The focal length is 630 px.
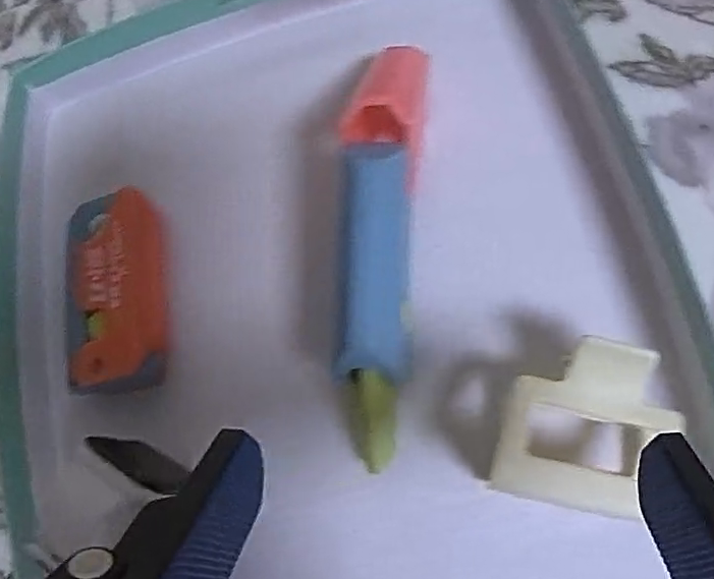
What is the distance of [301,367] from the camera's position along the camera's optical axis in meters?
0.206

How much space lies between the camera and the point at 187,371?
0.699 feet

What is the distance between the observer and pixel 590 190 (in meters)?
0.207

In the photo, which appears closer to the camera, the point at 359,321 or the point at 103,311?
the point at 359,321

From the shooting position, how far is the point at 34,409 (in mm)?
211

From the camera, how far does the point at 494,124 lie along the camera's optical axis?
222mm

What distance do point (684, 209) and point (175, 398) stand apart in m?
0.192

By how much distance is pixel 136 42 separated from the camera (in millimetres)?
247

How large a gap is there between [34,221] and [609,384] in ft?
0.753

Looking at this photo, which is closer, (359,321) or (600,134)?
(359,321)

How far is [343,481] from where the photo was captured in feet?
0.632

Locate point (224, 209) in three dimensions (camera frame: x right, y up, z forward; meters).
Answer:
(-0.050, 0.030, 0.230)

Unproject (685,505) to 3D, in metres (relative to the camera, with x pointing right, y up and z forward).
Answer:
(0.049, -0.033, 0.081)

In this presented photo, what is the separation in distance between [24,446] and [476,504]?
0.520 feet

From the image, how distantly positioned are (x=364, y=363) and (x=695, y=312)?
3.88 inches

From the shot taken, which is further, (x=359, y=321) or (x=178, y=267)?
(x=178, y=267)

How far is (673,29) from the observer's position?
0.738 ft

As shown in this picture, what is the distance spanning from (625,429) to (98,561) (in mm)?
147

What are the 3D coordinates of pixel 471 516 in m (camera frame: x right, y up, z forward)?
(0.034, -0.070, 0.182)

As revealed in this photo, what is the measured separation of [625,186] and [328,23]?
14.1cm

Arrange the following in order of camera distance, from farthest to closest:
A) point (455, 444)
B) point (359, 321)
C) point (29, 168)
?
point (29, 168) > point (455, 444) > point (359, 321)

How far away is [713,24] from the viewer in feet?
0.729

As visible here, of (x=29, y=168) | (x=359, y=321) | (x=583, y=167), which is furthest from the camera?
(x=29, y=168)
